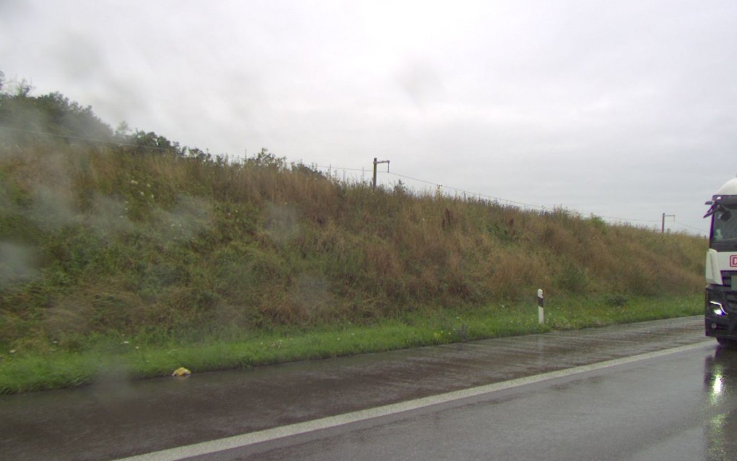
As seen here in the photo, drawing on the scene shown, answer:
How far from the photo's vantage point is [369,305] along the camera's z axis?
16581 millimetres

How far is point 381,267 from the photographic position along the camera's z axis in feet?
59.4

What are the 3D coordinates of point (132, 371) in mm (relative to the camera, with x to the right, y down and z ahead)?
(-3322, 1898, 8179)

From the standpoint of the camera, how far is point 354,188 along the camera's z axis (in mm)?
23506

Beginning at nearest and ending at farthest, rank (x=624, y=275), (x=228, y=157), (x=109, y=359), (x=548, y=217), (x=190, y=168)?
(x=109, y=359) < (x=190, y=168) < (x=228, y=157) < (x=624, y=275) < (x=548, y=217)

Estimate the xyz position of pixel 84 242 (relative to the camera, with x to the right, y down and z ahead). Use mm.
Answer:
(-6415, 250, 13172)

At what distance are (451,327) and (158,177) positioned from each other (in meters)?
8.85

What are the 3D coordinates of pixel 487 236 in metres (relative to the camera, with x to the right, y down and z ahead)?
(4.76, 0.24, 25.18)

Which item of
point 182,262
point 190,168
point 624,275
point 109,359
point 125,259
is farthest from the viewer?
point 624,275

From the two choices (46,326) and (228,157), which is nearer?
(46,326)

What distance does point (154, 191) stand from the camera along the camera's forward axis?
16442 millimetres

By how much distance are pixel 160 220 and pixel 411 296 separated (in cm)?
742

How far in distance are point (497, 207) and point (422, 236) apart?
10268 mm

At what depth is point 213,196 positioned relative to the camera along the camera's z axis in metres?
17.9

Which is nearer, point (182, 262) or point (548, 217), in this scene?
point (182, 262)

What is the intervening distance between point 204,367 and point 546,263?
714 inches

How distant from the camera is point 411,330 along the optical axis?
13730 mm

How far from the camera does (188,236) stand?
599 inches

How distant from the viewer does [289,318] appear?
47.5 feet

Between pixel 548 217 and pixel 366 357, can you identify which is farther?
pixel 548 217

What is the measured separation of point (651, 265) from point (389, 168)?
68.9ft

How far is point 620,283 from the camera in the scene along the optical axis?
27568 millimetres

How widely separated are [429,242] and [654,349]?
10.0 metres
